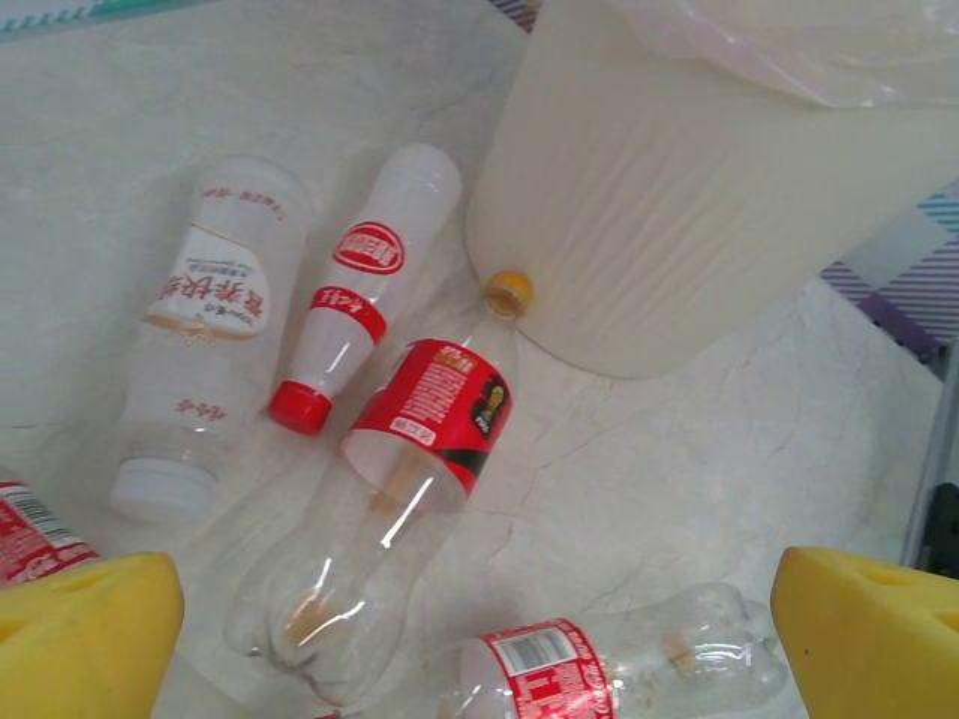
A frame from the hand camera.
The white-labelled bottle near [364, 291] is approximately 48 mm in width.
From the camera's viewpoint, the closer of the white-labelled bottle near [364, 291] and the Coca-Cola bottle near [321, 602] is the Coca-Cola bottle.
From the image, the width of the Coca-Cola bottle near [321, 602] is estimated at 67 mm.
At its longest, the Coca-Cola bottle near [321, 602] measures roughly 255 mm.
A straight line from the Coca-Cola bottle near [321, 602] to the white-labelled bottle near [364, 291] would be 163 mm long.
